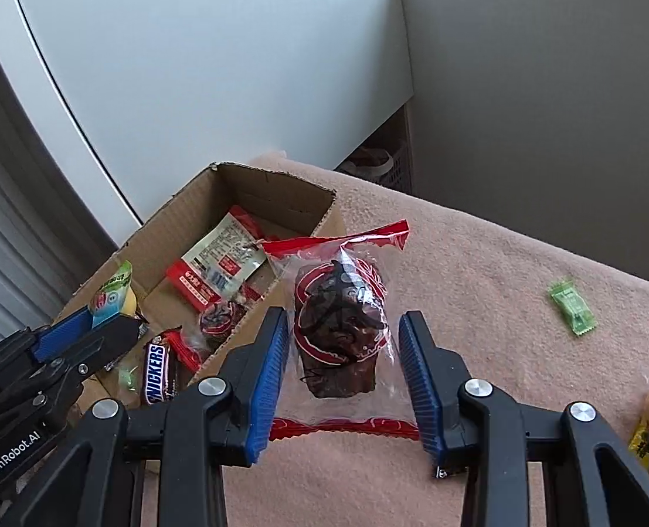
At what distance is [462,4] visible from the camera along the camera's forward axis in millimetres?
506

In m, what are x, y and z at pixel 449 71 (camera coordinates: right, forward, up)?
(0.258, 0.636, 0.391)

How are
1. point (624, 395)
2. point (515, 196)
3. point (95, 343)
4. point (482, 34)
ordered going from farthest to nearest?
point (515, 196), point (482, 34), point (624, 395), point (95, 343)

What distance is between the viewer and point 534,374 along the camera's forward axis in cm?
21.7

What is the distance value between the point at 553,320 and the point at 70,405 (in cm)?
30.8

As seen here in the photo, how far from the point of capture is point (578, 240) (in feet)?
2.293

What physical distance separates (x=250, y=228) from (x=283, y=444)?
20.3cm

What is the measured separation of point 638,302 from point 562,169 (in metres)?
0.516

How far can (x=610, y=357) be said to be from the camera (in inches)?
7.96

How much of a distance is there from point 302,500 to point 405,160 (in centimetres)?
82.8

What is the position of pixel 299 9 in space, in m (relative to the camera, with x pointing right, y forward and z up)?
(-0.040, 0.420, 0.358)

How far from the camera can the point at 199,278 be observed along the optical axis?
0.333 m

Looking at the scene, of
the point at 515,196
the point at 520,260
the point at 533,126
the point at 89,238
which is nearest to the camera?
the point at 520,260

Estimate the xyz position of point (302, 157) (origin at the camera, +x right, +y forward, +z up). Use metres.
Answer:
(-0.036, 0.558, 0.168)

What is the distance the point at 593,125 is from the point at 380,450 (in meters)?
0.662

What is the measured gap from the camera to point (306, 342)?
0.358ft

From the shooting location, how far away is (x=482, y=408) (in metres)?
0.069

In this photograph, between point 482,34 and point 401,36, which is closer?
point 482,34

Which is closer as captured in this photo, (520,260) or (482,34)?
(520,260)

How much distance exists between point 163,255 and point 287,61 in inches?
12.42

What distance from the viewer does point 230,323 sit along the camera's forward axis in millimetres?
271

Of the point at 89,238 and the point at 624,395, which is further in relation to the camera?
the point at 89,238

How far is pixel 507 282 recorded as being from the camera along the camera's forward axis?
0.267 meters
